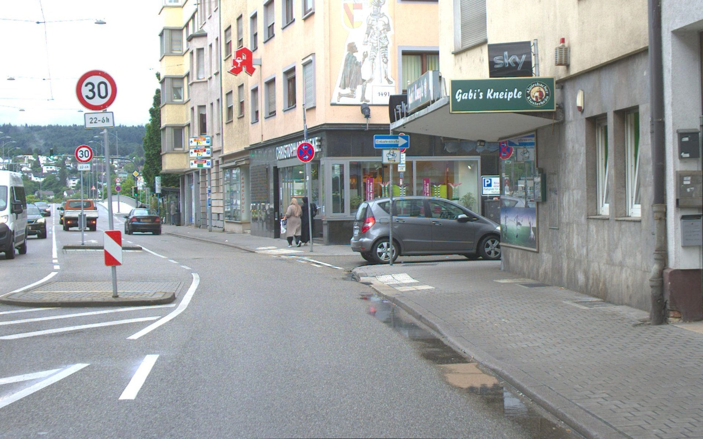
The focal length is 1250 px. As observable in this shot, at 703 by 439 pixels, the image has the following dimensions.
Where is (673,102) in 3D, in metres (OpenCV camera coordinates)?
(3.57, -1.23, 13.82)

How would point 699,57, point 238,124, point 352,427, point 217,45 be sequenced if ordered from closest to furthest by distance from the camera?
1. point 352,427
2. point 699,57
3. point 238,124
4. point 217,45

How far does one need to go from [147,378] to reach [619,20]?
8.36 metres

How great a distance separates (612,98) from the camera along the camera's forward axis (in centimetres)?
1668

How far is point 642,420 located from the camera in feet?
27.3

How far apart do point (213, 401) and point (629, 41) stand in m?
8.36

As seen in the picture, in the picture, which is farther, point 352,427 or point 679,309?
point 679,309

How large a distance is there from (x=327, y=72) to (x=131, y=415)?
32371 mm

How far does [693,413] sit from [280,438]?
2833mm

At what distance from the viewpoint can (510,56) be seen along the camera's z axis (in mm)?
18840

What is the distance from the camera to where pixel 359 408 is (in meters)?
9.31

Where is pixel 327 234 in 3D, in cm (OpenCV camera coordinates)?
(-73, 66, 4245)

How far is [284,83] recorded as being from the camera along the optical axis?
163 ft

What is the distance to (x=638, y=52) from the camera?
1527 cm

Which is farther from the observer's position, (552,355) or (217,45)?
(217,45)

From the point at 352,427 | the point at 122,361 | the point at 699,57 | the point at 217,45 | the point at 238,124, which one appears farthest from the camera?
the point at 217,45

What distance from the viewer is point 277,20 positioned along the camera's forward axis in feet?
167

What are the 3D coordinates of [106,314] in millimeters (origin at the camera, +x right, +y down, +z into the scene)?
(-3220, 1307, 16646)

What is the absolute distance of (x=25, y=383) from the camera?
1060 cm

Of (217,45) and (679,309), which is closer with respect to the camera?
(679,309)

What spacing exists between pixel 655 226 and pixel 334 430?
25.0 feet

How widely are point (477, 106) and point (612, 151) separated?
221 centimetres

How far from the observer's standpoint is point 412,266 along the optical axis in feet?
89.5
